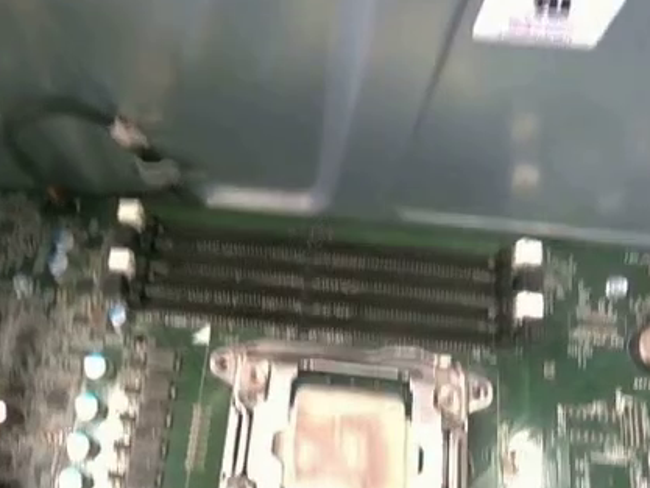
- From pixel (337, 67), how far is pixel (306, 133), in centimetres? Just the number.
= 3.3
- i need the depth for pixel (368, 368)
In centimetres, please. Just the number.
= 22.2
- Please tell me the depth of pixel (306, 133) as seen from the camera. In centimetres, please. Just the number.
= 20.6
- Could you check if pixel (113, 195) is closer to the camera than 50cm?
= Yes.
- Given pixel (337, 67) and pixel (206, 223), return the one farther from the camera.
= pixel (206, 223)
- the depth at pixel (226, 329), in centimetres? Just the number.
= 22.7
